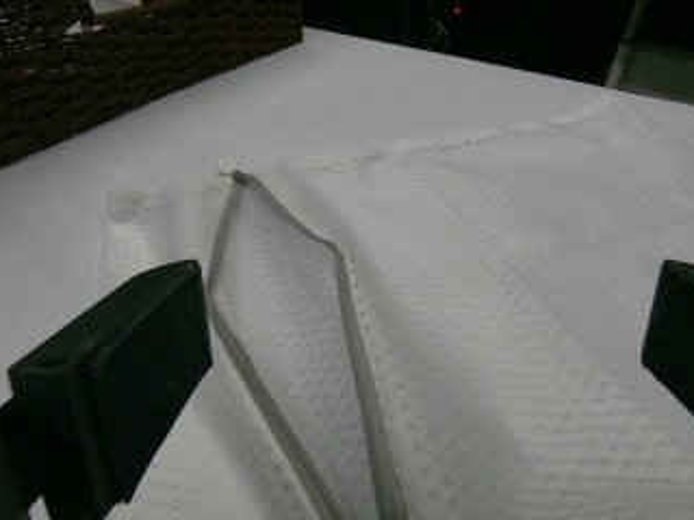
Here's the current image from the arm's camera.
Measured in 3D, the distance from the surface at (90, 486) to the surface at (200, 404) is thirteen centimetres.
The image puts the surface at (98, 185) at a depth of thirty-one centimetres.
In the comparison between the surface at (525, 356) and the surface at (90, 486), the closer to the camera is the surface at (90, 486).
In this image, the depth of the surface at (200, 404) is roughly nineteen centimetres.
